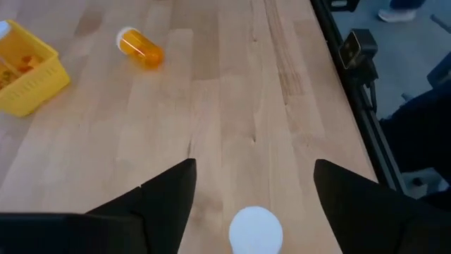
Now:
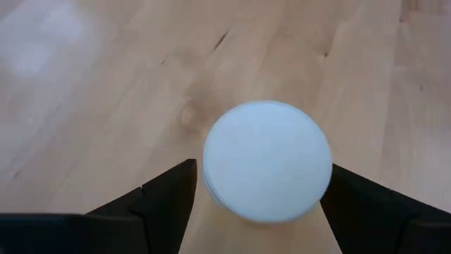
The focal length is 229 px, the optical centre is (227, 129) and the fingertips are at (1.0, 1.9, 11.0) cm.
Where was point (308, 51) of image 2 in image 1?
[244, 140]
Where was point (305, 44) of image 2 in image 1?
[241, 136]
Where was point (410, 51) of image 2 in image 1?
[296, 123]
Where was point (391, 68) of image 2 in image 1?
[290, 136]
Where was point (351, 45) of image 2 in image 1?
[266, 128]
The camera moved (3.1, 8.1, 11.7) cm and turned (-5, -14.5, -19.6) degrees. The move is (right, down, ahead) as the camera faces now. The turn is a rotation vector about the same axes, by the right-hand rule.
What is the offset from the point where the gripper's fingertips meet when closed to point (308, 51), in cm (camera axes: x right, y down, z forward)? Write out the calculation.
Same point in image 1: (244, 140)
Lens distortion: small
With the camera's turn undone = (244, 140) rotated by (5, 14.5, 19.6) degrees = (302, 136)
Disparity in y = 136 - 51 = 85 px
Pixels from centre = 136 - 129 = 7 px
Depth = (focal length * move down - pixels from centre * move ahead) / disparity = (229 * 8.1 - 7 * 11.7) / 85 = (1854.9 - 81.9) / 85 = 1773 / 85 = 20.9 cm
Right of the camera = (x - centre x) * depth / focal length = (308 - 227) * 20.9 / 229 = 7.4 cm
Down from the camera = (y - centre y) * depth / focal length = (51 - 129) * 20.9 / 229 = -7.1 cm
From the fingertips = (right, down, depth) - fingertips = (7.4, -7.1, 20.9) - (1.0, 1.9, 11.0) = (6.4, -9.0, 9.9) cm
Would the fingertips close on that exact spot? no
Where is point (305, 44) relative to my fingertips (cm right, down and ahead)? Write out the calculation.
Same point in image 1: (241, 136)
Lens distortion: small
With the camera's turn undone = (241, 136) rotated by (5, 14.5, 19.6) degrees = (300, 131)
Disparity in y = 131 - 44 = 87 px
Pixels from centre = 131 - 129 = 2 px
Depth = (focal length * move down - pixels from centre * move ahead) / disparity = (229 * 8.1 - 2 * 11.7) / 87 = (1854.9 - 23.4) / 87 = 1831.5 / 87 = 21.1 cm
Right of the camera = (x - centre x) * depth / focal length = (305 - 227) * 21.1 / 229 = 7.2 cm
Down from the camera = (y - centre y) * depth / focal length = (44 - 129) * 21.1 / 229 = -7.8 cm
From the fingertips = (right, down, depth) - fingertips = (7.2, -7.8, 21.1) - (1.0, 1.9, 11.0) = (6.2, -9.7, 10.1) cm
Would the fingertips close on that exact spot? no
